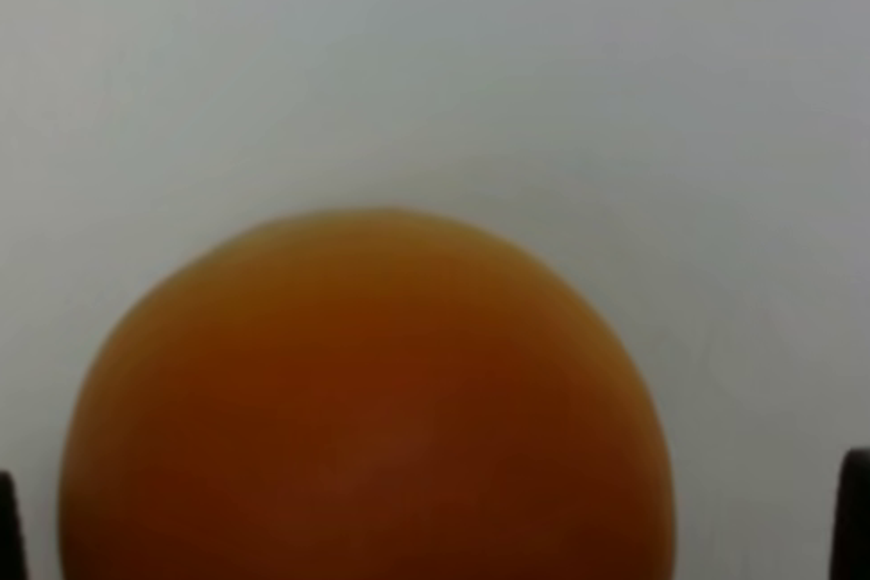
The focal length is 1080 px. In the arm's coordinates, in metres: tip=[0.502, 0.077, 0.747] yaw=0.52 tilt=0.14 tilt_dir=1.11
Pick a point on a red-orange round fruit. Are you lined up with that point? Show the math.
Red-orange round fruit: pixel (366, 432)
Going straight down, the gripper lands at: (432, 520)
Error right in the picture ≈ -0.008 m
Error up in the picture ≈ 0.015 m
Picture right, in the arm's axes = (cos(yaw), sin(yaw)) = (cos(0.52), sin(0.52)) = (0.868, 0.497)
Picture up, in the arm's axes = (-sin(yaw), cos(yaw)) = (-0.497, 0.868)
Move = error right × picture right + error up × picture up = -0.008 × (0.868, 0.497) + 0.015 × (-0.497, 0.868) = (-0.014, 0.009) m
New position = tip + move = (0.502, 0.077) + (-0.014, 0.009) = (0.488, 0.086) m
Length of the move = √((-0.014)² + 0.009²) = 0.017 m
Lined up (within 0.02 m)? 0.017 < 0.02, so yes
